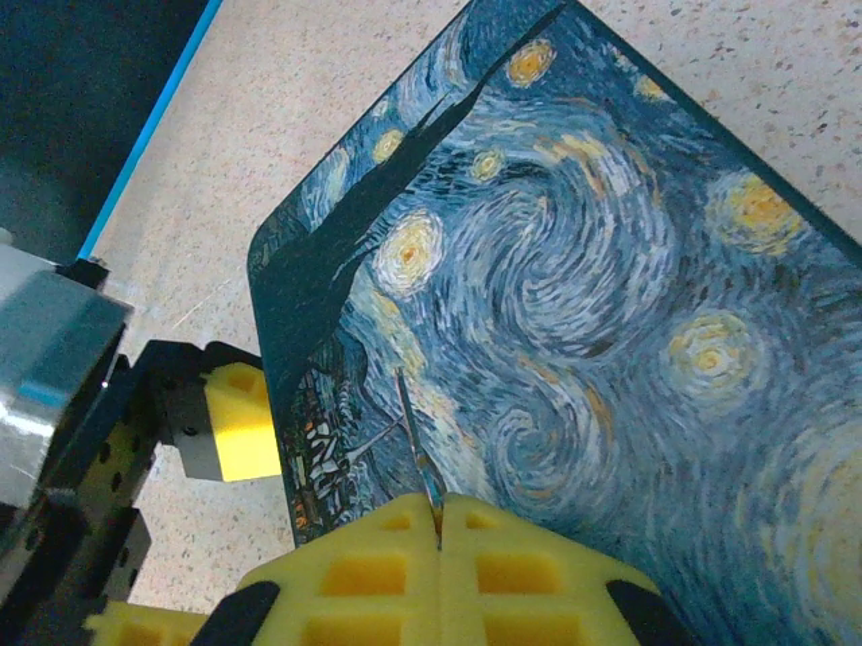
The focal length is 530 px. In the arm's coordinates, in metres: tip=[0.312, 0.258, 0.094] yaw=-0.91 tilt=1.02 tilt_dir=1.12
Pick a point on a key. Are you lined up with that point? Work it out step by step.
Key: pixel (415, 444)
Spot straight below the gripper: (479, 527)
Error right in the picture ≈ -0.015 m
Error up in the picture ≈ 0.018 m
Picture right, in the arm's axes = (cos(yaw), sin(yaw)) = (cos(-0.91), sin(-0.91)) = (0.614, -0.790)
Picture up, in the arm's axes = (-sin(yaw), cos(yaw)) = (0.790, 0.614)
Move = error right × picture right + error up × picture up = -0.015 × (0.614, -0.790) + 0.018 × (0.790, 0.614) = (0.005, 0.023) m
New position = tip + move = (0.312, 0.258) + (0.005, 0.023) = (0.317, 0.281) m
Length of the move = √(0.005² + 0.023²) = 0.024 m
Lined up (within 0.02 m)? 0.024 ≥ 0.02, so no
